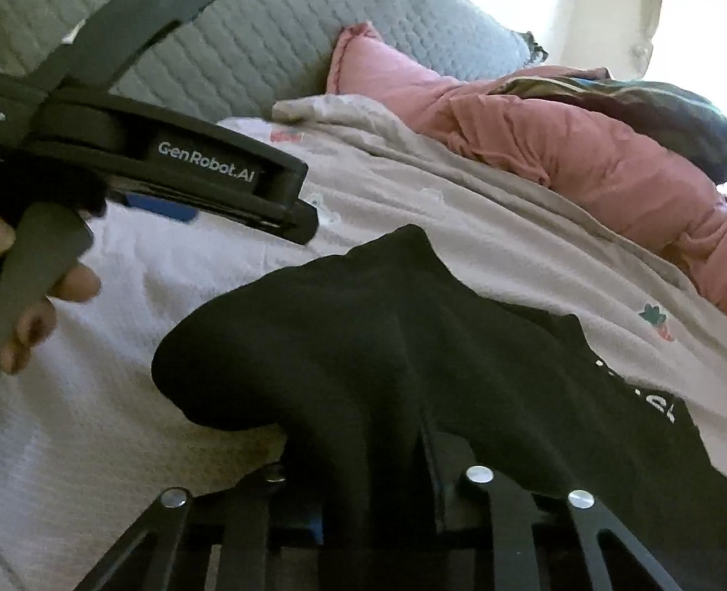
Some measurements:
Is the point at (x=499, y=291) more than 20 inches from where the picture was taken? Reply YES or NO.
NO

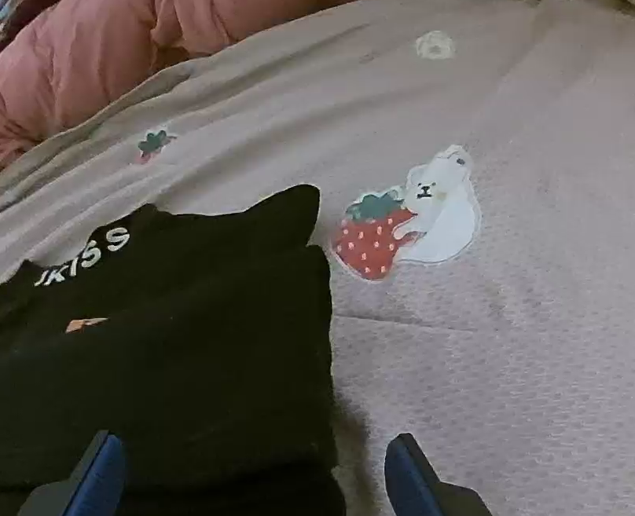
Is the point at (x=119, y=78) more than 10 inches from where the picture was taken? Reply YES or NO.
YES

